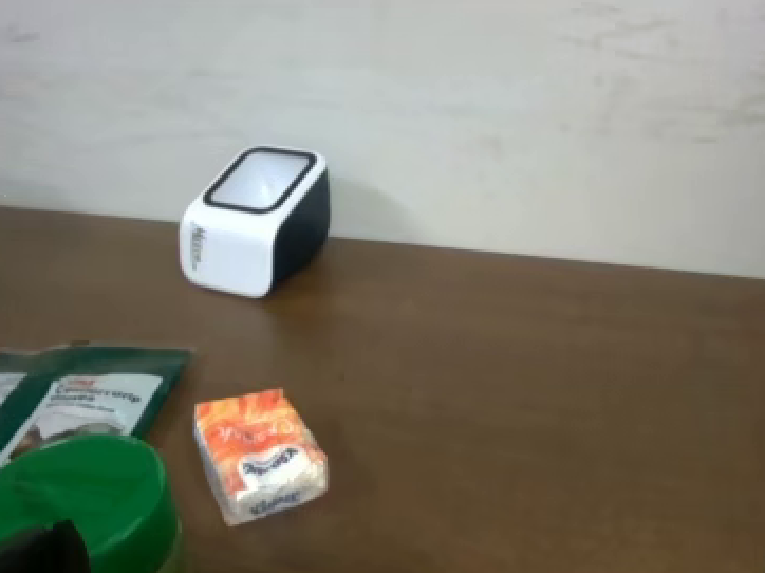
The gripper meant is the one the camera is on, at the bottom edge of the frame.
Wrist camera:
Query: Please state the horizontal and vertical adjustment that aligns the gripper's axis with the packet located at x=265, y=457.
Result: left: 7.1 cm, down: 13.1 cm
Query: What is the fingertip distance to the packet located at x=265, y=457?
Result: approximately 25.5 cm
